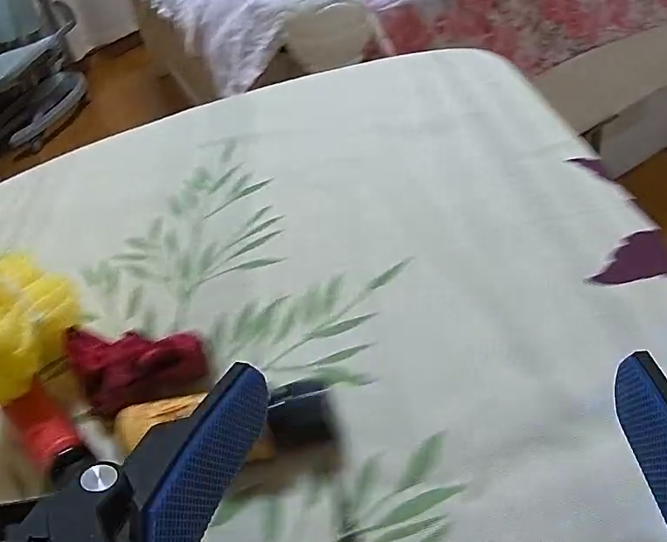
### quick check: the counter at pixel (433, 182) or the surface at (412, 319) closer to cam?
the surface at (412, 319)

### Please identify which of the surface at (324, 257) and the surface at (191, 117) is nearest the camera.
the surface at (324, 257)

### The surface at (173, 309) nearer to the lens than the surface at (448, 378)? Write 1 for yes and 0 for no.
0

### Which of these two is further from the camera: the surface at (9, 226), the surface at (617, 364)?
the surface at (9, 226)

